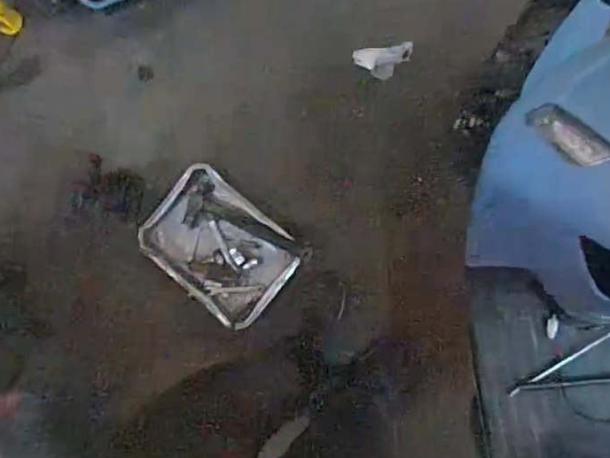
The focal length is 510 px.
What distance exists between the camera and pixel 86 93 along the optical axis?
1.263 meters

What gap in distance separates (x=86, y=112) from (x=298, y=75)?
54.4cm

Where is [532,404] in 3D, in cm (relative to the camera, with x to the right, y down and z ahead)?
(36.9, 28.4, 84.2)

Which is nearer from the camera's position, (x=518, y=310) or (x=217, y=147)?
(x=518, y=310)

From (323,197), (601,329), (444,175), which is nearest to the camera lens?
(601,329)

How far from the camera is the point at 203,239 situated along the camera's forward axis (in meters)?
1.216

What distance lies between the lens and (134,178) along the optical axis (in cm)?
123.3

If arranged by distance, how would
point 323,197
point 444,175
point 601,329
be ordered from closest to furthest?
1. point 601,329
2. point 444,175
3. point 323,197

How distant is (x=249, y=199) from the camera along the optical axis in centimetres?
123.4

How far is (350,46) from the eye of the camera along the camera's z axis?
47.15 inches

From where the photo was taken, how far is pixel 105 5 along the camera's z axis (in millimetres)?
1158

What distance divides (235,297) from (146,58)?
0.618 m

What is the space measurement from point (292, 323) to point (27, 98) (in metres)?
0.888

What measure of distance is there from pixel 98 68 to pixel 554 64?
3.374 feet

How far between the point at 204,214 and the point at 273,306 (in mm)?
275

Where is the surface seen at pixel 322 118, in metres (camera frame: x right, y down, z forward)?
(0.040, -0.263, 1.202)

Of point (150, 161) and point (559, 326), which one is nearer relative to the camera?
point (559, 326)

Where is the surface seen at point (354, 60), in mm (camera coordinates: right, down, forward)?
(114, -394, 1183)

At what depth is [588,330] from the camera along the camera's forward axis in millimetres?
819

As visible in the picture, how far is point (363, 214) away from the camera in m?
1.163

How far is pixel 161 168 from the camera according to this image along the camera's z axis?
1.220 meters

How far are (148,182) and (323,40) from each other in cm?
54.0

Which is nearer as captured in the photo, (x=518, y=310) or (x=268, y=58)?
(x=518, y=310)
